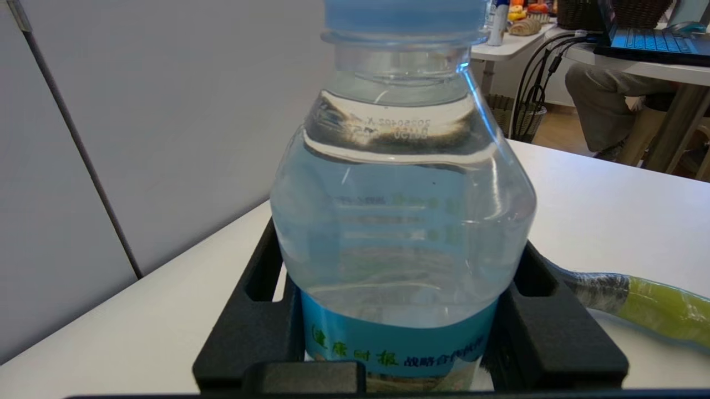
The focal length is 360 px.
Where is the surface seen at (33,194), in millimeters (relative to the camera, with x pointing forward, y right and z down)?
(189, -175, -5)

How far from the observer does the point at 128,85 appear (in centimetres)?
21.0

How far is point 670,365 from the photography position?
195mm

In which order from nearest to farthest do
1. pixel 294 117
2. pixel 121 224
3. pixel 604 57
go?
pixel 121 224 < pixel 294 117 < pixel 604 57

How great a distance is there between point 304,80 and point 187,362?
9.73 inches

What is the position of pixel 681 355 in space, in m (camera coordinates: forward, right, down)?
(0.200, 0.180, 0.085)

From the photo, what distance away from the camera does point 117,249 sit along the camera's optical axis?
236 mm

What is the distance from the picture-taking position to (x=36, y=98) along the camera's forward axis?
17.8 cm

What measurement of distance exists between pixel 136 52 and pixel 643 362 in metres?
0.34

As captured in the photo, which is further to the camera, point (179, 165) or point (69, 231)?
point (179, 165)

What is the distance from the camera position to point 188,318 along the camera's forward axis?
0.22 m

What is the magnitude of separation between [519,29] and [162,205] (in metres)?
1.38

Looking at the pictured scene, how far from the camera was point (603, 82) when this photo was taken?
1.56 meters

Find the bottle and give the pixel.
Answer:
(402,221)

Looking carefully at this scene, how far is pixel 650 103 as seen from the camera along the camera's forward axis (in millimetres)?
1515

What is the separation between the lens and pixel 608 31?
765 millimetres

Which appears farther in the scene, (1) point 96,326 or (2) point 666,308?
(1) point 96,326

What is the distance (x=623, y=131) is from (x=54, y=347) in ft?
6.49
